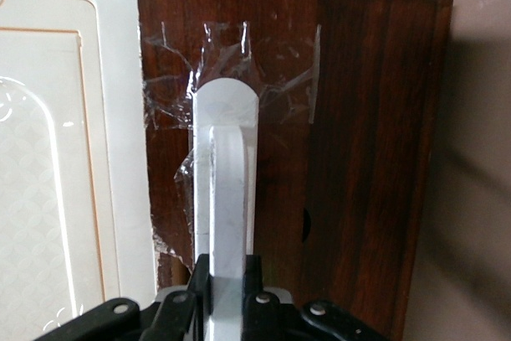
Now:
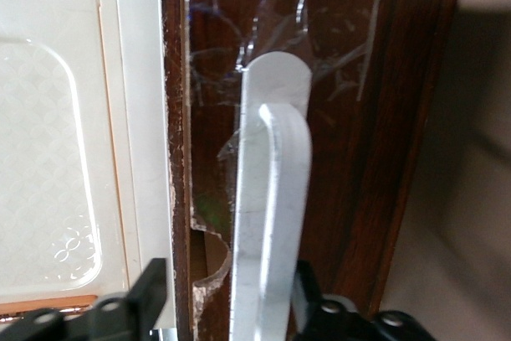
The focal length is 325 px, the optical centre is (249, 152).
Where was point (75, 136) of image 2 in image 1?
[53, 180]
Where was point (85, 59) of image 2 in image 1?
[65, 99]
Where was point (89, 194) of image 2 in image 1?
[67, 244]
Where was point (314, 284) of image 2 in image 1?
on the gripper
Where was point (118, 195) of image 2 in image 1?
[98, 244]
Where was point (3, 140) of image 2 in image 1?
out of view
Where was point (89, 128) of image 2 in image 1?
[68, 172]
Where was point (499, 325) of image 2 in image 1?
out of view
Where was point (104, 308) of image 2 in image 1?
on the gripper
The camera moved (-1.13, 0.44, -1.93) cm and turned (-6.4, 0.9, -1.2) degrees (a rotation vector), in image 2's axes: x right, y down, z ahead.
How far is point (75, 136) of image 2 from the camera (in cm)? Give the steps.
In image 1: (53, 180)
Lens distortion: small
With the camera's turn undone = (53, 180) rotated by (6.4, -0.9, 1.2) degrees = (46, 140)
Parallax in x = 46 - 75 = -29 px
Pixels from centre = 46 - 249 = -203 px
Depth = (focal length * move right - pixels from centre * move ahead) / parallax = (325 * (-1.13) - (-203) * (-1.93)) / (-29) = (-367.25 - 391.79) / (-29) = -759.04 / (-29) = 26.2 cm
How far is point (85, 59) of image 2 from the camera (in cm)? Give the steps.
In image 1: (65, 99)
Lens distortion: small
With the camera's turn undone = (65, 99) rotated by (6.4, -0.9, 1.2) degrees = (55, 56)
Parallax in x = 55 - 85 = -30 px
Pixels from centre = 55 - 249 = -194 px
Depth = (focal length * move right - pixels from centre * move ahead) / parallax = (325 * (-1.13) - (-194) * (-1.93)) / (-30) = (-367.25 - 374.42) / (-30) = -741.67 / (-30) = 24.7 cm
